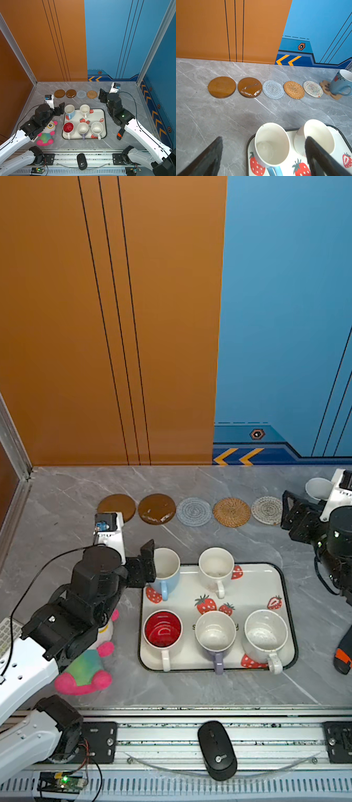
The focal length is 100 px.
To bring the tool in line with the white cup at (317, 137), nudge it right.
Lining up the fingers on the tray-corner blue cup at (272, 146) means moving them 0.026 m right and 0.201 m down.
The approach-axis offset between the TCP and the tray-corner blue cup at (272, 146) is 0.131 m.
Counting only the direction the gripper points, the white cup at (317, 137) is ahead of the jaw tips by 0.135 m.
